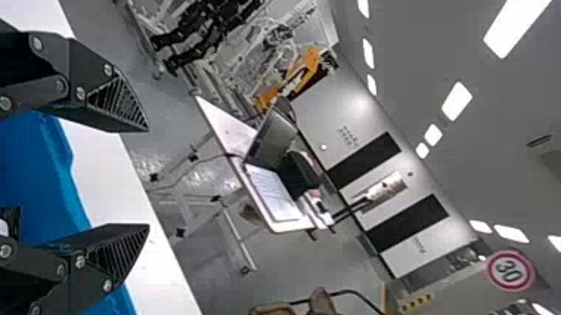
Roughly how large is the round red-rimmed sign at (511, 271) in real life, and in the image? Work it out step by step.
Physical size ≈ 47.5 cm
Opposite edges: (511, 250), (511, 290)
Size in pixels = 290 − 250 = 40 px
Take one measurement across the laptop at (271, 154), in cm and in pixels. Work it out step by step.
Physical size ≈ 39.2 cm
Opposite edges: (269, 110), (275, 219)
Size in pixels = √((275 − 269)² + (219 − 110)²) = 109 px
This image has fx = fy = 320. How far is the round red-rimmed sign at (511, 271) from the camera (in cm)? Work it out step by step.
Depth = focal length × physical size ÷ size in pixels = 320 × 47.5 ÷ 40 = 380.0 cm
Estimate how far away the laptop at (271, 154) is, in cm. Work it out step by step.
Depth = focal length × physical size ÷ size in pixels = 320 × 39.2 ÷ 109 = 115.1 cm
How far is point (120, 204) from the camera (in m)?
0.42
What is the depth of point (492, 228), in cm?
698.3
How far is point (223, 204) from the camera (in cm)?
124.9
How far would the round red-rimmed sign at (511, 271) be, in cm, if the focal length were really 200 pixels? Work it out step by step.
Depth = focal length × physical size ÷ size in pixels = 200 × 47.5 ÷ 40 = 237.5 cm
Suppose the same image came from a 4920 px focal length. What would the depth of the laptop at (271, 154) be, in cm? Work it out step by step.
Depth = focal length × physical size ÷ size in pixels = 4920 × 39.2 ÷ 109 = 1769.4 cm
